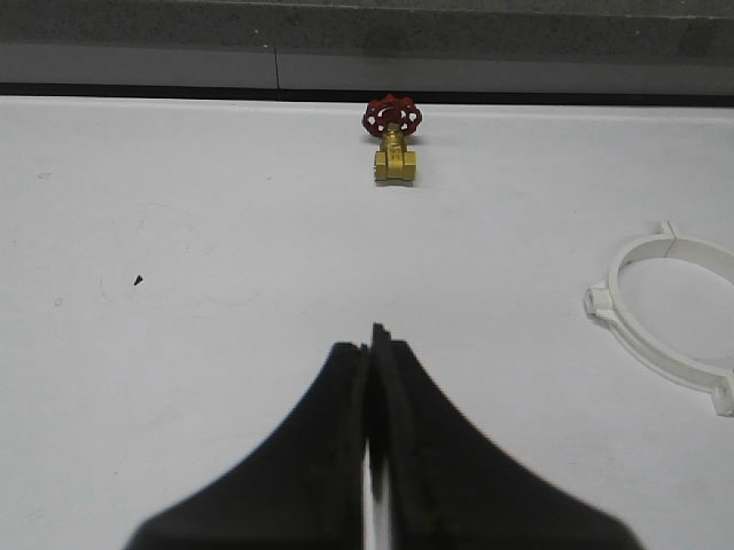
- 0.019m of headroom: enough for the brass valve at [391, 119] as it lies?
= no
